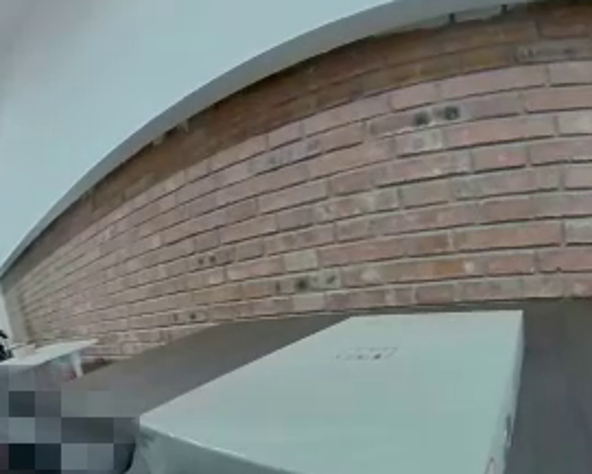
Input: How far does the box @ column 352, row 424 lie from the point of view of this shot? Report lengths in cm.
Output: From the viewpoint of this photo, the box @ column 352, row 424 is 13.0 centimeters away.
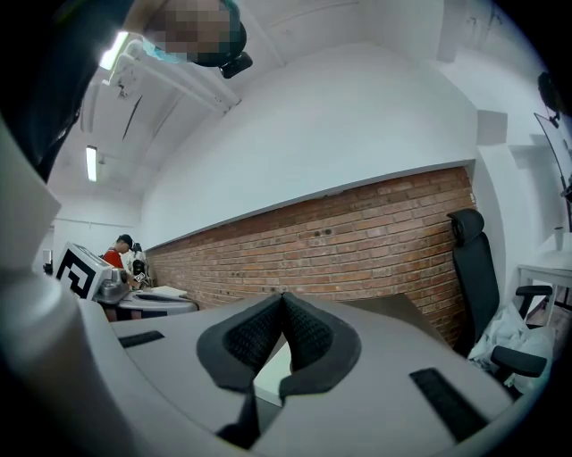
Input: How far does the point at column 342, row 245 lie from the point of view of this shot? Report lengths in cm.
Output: From the viewpoint of this photo, the point at column 342, row 245 is 77.4 centimeters away.
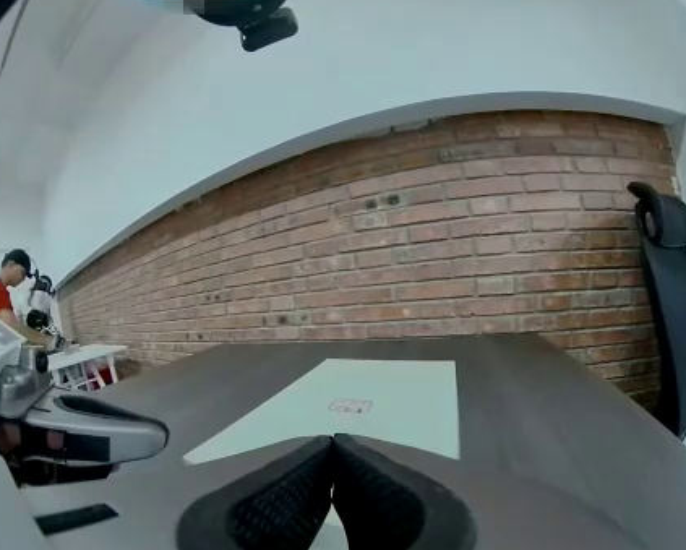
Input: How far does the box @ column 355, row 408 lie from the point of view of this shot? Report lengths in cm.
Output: From the viewpoint of this photo, the box @ column 355, row 408 is 25.3 centimeters away.
